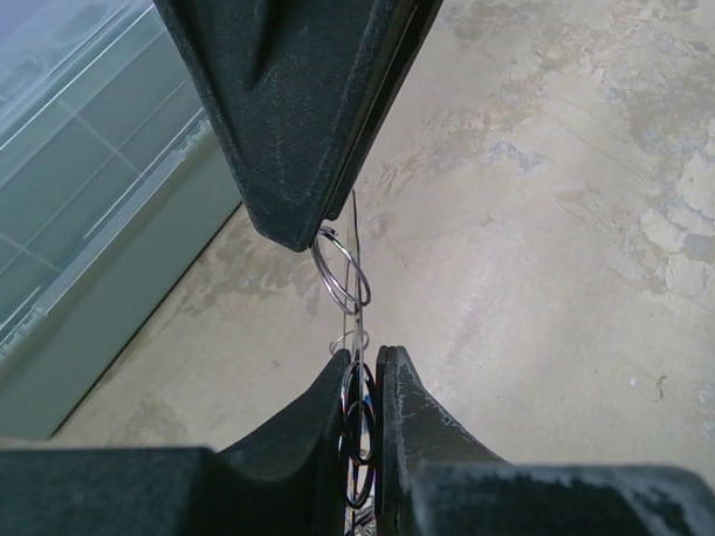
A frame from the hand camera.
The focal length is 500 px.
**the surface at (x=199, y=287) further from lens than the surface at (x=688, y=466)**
yep

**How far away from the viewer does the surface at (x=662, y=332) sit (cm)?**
approx. 34.1 cm

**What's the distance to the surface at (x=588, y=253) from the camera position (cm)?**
approx. 39.6 cm

